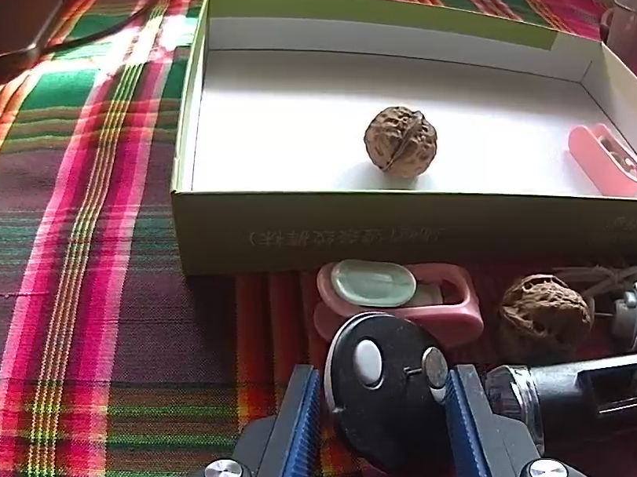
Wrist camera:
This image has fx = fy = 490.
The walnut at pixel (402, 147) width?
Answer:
2.7 cm
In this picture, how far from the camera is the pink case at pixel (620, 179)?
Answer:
20.6 cm
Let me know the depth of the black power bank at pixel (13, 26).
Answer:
20.3 cm
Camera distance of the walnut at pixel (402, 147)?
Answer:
17.3 cm
